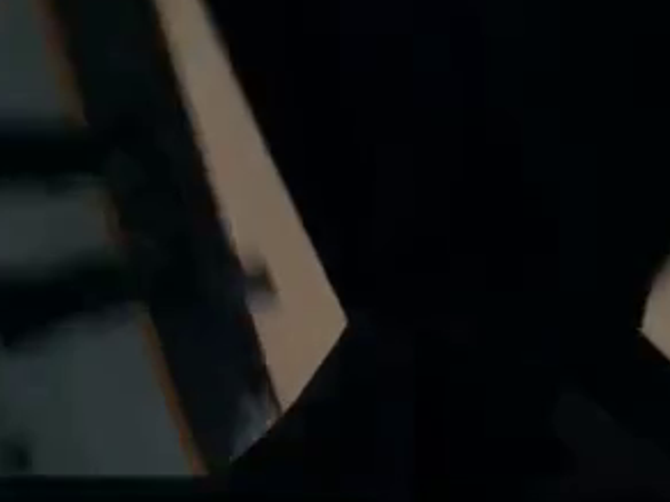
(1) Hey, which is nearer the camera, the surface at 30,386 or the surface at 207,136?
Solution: surface at 207,136
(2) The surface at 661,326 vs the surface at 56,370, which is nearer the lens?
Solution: surface at 661,326
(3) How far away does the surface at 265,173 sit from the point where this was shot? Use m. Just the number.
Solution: 0.458
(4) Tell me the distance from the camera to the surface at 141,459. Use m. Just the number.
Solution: 1.544
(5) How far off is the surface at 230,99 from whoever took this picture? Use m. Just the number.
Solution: 0.460
